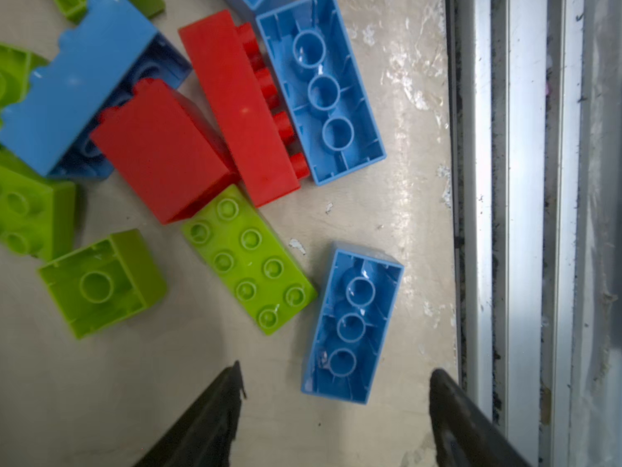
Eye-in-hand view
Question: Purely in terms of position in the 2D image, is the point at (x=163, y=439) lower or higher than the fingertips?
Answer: lower

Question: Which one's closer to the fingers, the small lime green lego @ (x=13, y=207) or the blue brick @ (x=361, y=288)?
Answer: the blue brick

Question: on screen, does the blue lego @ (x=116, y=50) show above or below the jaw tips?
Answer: above

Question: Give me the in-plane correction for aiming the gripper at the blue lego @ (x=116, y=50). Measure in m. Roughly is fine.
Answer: left 0.07 m, then up 0.10 m

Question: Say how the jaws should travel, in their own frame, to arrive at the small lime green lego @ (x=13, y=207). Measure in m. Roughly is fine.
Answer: left 0.12 m, then up 0.05 m, then forward 0.04 m

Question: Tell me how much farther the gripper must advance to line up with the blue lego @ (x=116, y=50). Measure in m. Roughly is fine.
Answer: 0.05 m

